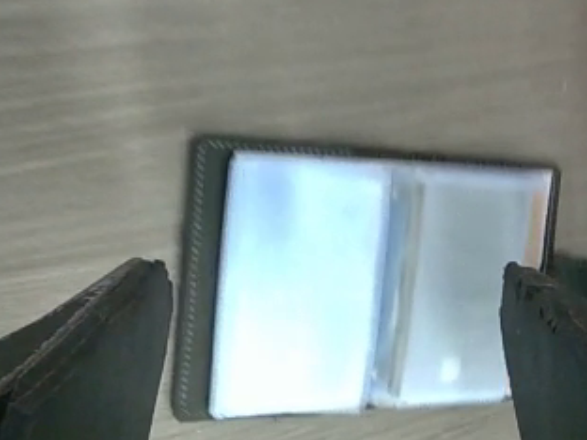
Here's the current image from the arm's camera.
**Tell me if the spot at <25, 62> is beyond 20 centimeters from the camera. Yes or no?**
Yes.

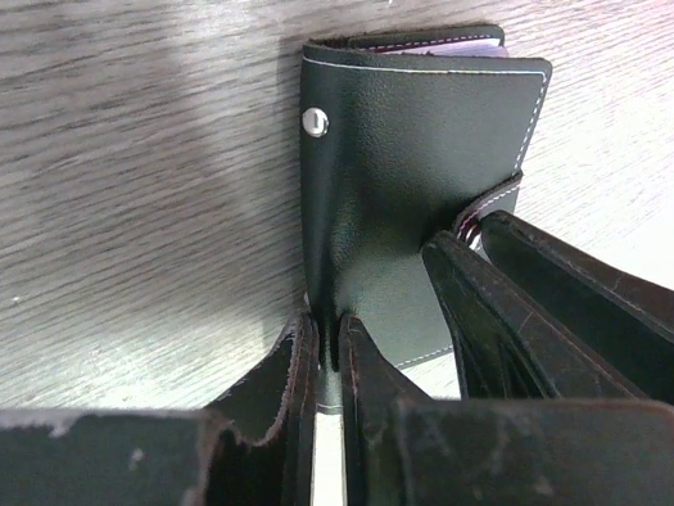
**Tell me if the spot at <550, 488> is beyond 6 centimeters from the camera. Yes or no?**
No.

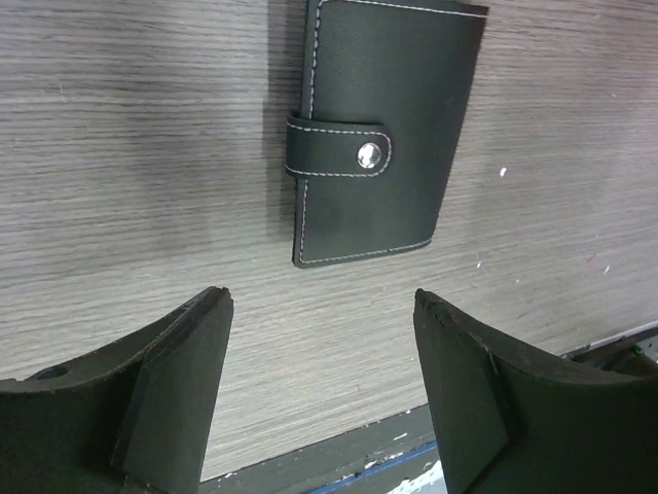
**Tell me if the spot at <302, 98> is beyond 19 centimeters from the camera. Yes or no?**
No.

